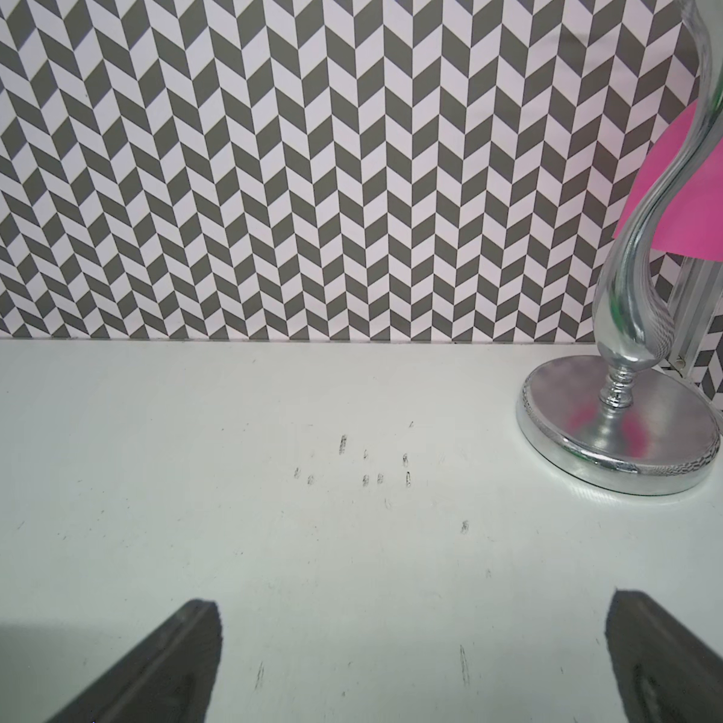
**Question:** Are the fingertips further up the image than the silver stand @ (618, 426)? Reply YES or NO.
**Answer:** NO.

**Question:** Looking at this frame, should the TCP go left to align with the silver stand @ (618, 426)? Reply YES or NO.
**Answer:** NO.

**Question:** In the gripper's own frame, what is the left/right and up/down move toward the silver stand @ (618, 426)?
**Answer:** The gripper should go 6.8 inches right and 3.1 inches down.

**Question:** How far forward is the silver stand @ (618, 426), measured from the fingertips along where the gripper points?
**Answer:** Around 7.7 inches to go.

